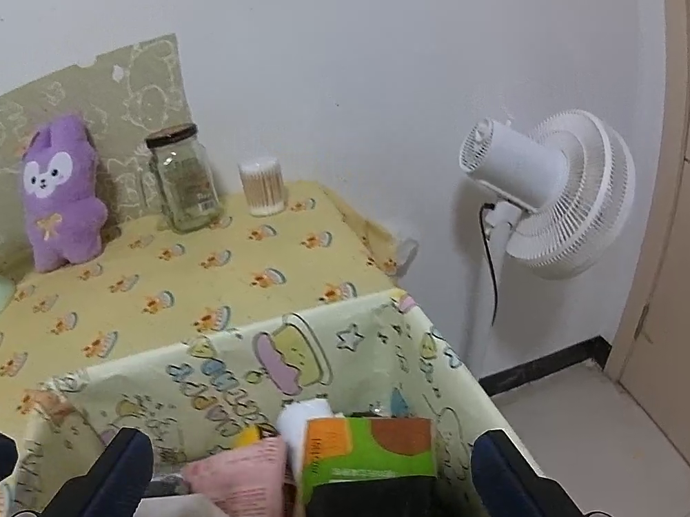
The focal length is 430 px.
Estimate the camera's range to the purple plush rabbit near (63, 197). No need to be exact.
about 50 cm
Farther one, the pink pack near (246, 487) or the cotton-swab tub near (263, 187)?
the cotton-swab tub
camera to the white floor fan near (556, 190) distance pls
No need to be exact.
about 54 cm
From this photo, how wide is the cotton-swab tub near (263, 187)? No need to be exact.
about 6 cm
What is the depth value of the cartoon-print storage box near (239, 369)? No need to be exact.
about 21 cm
